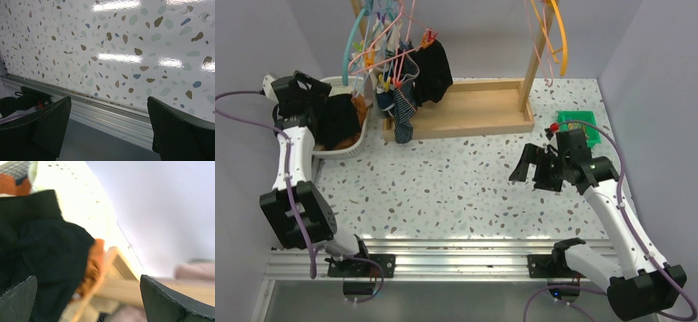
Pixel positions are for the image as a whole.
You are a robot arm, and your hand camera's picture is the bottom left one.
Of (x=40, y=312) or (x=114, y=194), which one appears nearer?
(x=40, y=312)

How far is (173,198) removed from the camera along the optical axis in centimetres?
40.9

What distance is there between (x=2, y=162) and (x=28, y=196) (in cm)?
9.3

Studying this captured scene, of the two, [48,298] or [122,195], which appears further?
[122,195]

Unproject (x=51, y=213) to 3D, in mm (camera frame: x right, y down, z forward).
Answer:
(-71, -36, 219)

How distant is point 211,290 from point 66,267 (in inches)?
8.17

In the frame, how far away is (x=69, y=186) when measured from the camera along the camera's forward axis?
35.0 cm

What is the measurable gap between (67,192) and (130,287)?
22.0 centimetres

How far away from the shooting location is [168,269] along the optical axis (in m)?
0.574

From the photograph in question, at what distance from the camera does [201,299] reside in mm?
249

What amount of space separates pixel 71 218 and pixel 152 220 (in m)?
0.253

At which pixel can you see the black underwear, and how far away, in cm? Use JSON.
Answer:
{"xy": [20, 261], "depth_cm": 19.5}

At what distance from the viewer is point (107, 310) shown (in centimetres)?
38.8

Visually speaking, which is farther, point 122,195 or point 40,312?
point 122,195

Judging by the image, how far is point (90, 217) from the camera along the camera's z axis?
0.360 meters

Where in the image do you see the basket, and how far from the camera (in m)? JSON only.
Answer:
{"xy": [78, 181], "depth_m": 0.381}

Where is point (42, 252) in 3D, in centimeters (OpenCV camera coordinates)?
(-7.8, 1.3, 20.2)

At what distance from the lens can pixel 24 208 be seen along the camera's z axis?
0.678 feet

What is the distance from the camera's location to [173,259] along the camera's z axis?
0.535m
